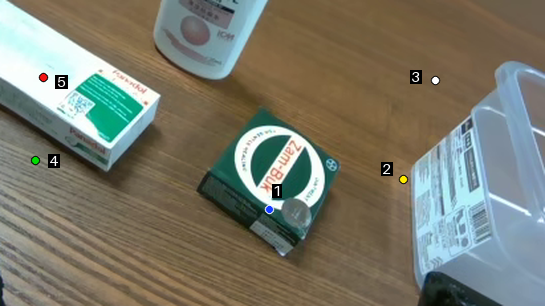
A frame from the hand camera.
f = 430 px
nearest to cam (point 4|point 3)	Point 4.
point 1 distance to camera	233 mm.
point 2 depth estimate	329 mm.
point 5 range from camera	213 mm.
